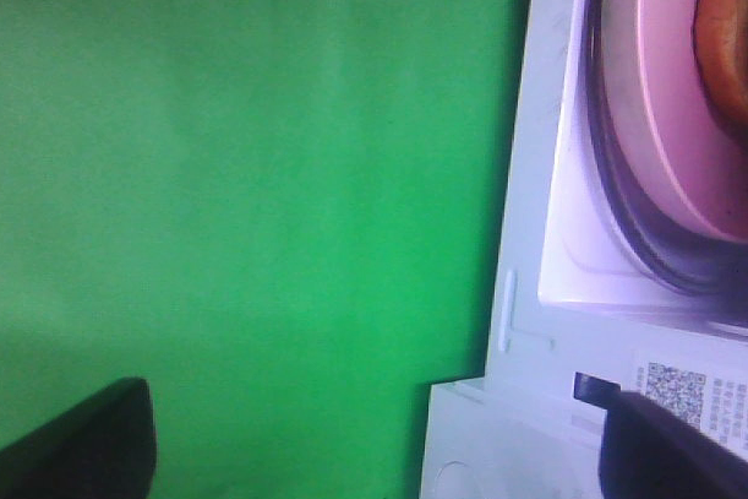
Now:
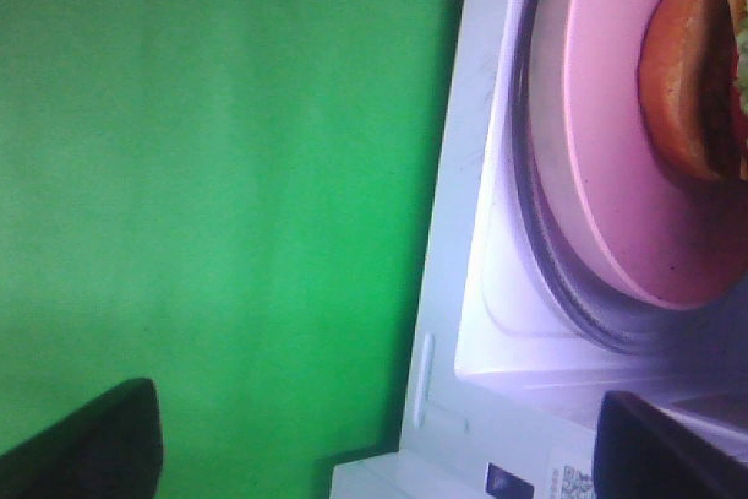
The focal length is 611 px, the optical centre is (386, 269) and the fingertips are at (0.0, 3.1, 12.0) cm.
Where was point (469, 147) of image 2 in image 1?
[547, 97]
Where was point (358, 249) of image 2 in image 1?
[444, 196]
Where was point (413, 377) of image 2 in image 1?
[497, 310]
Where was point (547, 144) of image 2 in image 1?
[622, 87]
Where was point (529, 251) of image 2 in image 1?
[601, 194]
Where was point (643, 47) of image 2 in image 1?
[698, 4]
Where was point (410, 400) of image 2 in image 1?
[495, 330]
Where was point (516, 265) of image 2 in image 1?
[589, 207]
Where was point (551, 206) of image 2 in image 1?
[623, 148]
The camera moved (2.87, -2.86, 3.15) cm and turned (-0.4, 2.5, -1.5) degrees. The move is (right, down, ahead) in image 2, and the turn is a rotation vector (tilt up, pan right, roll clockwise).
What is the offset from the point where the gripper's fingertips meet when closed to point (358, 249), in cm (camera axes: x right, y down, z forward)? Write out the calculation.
Same point in image 1: (444, 196)
Lens distortion: small
Corrected for the turn = (444, 196) rotated by (0.4, -2.5, 1.5) degrees = (419, 193)
Parallax in x = 419 - 358 = 61 px
Pixels from centre = 419 - 386 = 33 px
Depth = (focal length * move right - pixels from centre * move ahead) / parallax = (611 * 2.87 - 33 * 3.15) / 61 = (1753.57 - 103.95) / 61 = 1649.62 / 61 = 27.0 cm
Right of the camera = (x - centre x) * depth / focal length = (358 - 386) * 27.0 / 611 = -1.2 cm
Down from the camera = (y - centre y) * depth / focal length = (249 - 269) * 27.0 / 611 = -0.9 cm
Offset = (right, down, depth) - fingertips = (-1.2, -0.9, 27.0) - (0.0, 3.1, 12.0) = (-1.2, -4.0, 15.0) cm
Is that point where the fingertips would close? no
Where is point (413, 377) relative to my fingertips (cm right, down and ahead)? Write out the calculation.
Same point in image 1: (497, 310)
Lens distortion: small
Corrected for the turn = (497, 310) rotated by (0.4, -2.5, 1.5) degrees = (469, 308)
Parallax in y = 308 - 377 = -69 px
Pixels from centre = 308 - 269 = 39 px
Depth = (focal length * move down - pixels from centre * move ahead) / parallax = (611 * (-2.86) - 39 * 3.15) / (-69) = (-1747.46 - 122.85) / (-69) = -1870.31 / (-69) = 27.1 cm
Right of the camera = (x - centre x) * depth / focal length = (413 - 386) * 27.1 / 611 = 1.2 cm
Down from the camera = (y - centre y) * depth / focal length = (377 - 269) * 27.1 / 611 = 4.8 cm
Offset = (right, down, depth) - fingertips = (1.2, 4.8, 27.1) - (0.0, 3.1, 12.0) = (1.2, 1.7, 15.1) cm
Is that point where the fingertips would close? no
